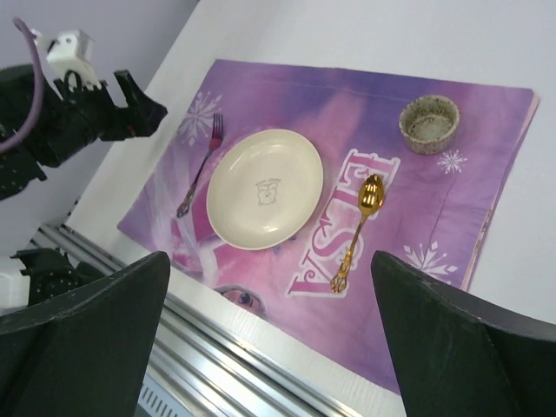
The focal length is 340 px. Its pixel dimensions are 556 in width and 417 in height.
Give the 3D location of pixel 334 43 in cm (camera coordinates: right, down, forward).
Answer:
(9.9, -29.7, 60.0)

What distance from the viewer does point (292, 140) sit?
533 mm

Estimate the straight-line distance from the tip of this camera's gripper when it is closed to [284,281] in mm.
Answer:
333

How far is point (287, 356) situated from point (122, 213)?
17.24 inches

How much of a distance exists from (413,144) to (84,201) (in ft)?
2.213

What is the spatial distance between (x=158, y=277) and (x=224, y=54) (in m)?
0.692

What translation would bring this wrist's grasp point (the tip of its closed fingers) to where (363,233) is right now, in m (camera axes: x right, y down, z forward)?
(0.116, 0.008, 0.298)

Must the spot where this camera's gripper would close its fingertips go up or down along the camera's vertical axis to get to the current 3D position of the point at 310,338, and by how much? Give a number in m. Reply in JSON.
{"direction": "down", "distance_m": 0.139}

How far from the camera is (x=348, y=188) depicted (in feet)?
1.571

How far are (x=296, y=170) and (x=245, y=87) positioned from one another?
9.30 inches

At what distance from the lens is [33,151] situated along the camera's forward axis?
41.8cm

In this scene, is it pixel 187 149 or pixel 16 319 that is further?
pixel 187 149

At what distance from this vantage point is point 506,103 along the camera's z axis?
43.5 centimetres

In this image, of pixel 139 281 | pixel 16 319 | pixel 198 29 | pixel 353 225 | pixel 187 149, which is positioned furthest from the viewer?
pixel 198 29

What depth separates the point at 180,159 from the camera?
65.2 centimetres

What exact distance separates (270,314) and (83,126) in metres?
0.362

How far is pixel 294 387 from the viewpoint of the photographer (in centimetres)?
42.0

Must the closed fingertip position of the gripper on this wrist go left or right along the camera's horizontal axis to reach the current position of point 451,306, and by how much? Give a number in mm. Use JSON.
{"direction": "right", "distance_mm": 49}

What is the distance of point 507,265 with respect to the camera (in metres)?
0.371

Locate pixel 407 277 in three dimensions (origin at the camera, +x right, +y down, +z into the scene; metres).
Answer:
(0.043, 0.022, 0.113)

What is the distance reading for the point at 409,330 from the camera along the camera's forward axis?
4.31 inches

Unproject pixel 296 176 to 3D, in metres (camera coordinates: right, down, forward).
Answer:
(0.029, -0.053, 0.521)

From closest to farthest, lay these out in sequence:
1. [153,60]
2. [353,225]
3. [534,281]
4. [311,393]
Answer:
[534,281] < [311,393] < [353,225] < [153,60]

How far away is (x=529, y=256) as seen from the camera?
1.201 ft

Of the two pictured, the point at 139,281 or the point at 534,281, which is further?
the point at 534,281

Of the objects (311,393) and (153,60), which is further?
(153,60)

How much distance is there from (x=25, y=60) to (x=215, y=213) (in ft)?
1.691
